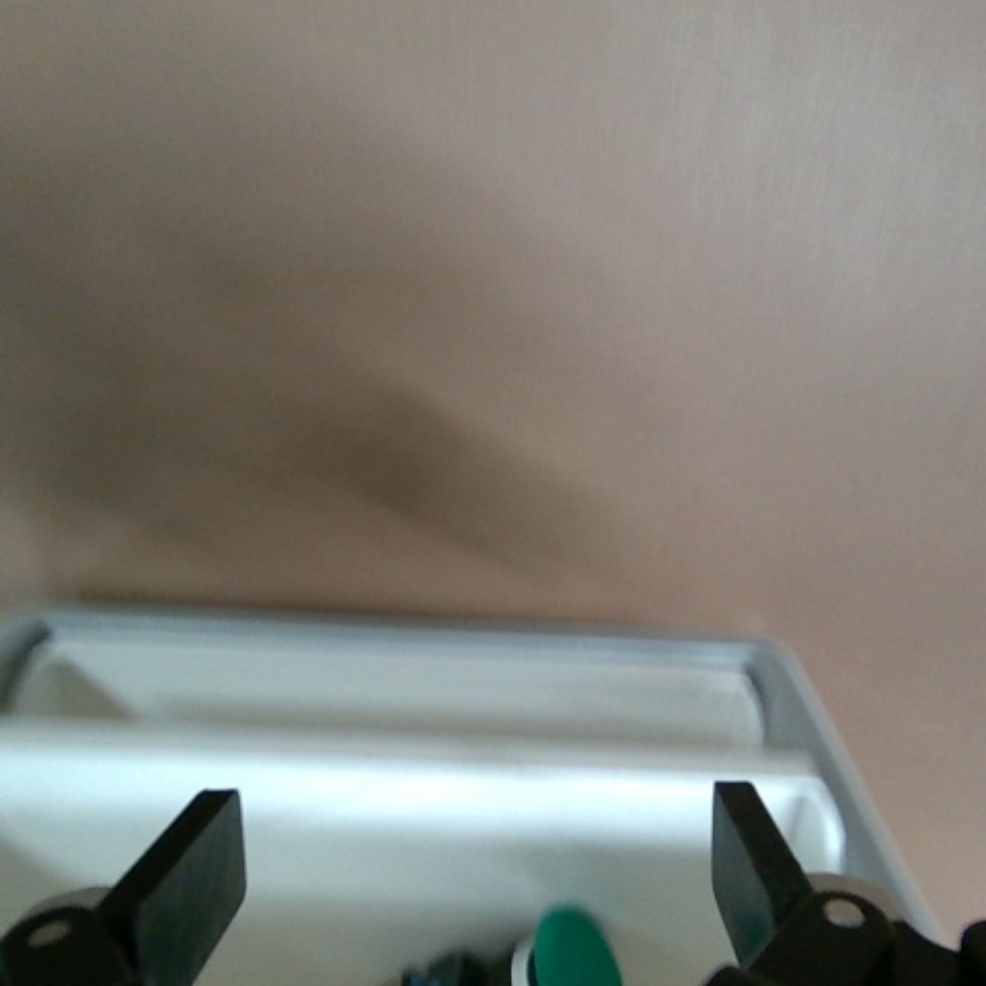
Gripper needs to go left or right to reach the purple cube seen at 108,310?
Not found

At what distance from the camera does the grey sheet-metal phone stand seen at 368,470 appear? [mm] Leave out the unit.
Grey sheet-metal phone stand not visible

